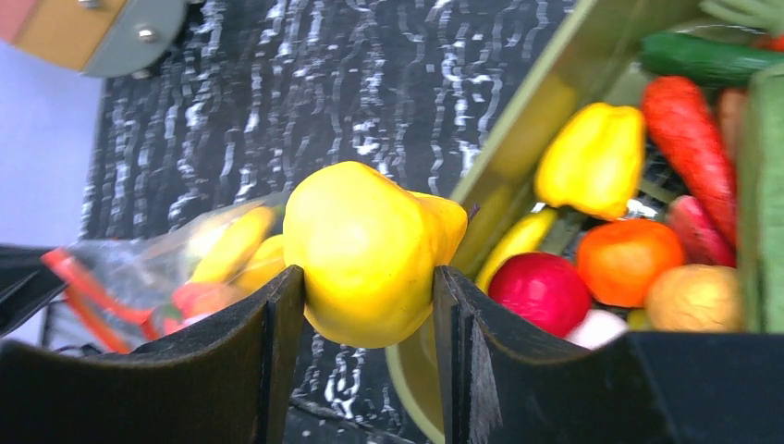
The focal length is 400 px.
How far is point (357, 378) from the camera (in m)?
0.46
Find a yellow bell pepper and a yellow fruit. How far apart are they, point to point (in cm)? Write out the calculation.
Yellow bell pepper: pixel (589, 175), depth ≈ 29.1 cm
Yellow fruit: pixel (371, 233), depth ≈ 13.3 cm
Gap across the image ≈ 15.6 cm
Depth gap = 29.1 − 13.3 = 15.8 cm
Distance = √(gap across the image² + depth gap²) = √(15.6² + 15.8²) = 22.2 cm
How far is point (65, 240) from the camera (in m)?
0.74
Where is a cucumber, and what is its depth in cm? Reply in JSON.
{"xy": [719, 64], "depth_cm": 27.7}
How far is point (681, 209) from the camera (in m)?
0.28
